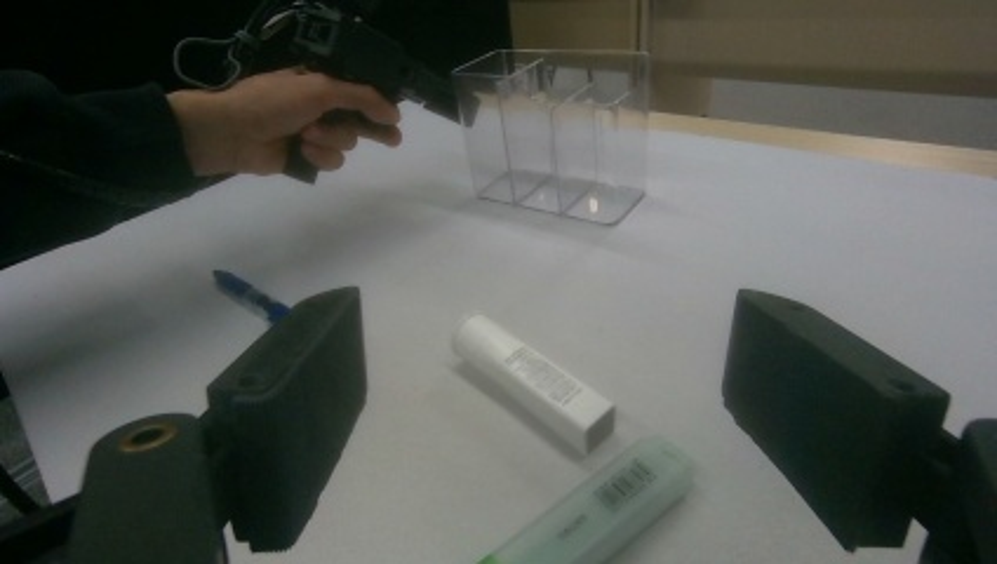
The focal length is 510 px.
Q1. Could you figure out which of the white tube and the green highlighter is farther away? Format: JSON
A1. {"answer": "white tube"}

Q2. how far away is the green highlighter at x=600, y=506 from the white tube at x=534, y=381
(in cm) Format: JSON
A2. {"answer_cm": 6.1}

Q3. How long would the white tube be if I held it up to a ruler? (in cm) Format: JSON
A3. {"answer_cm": 8.6}

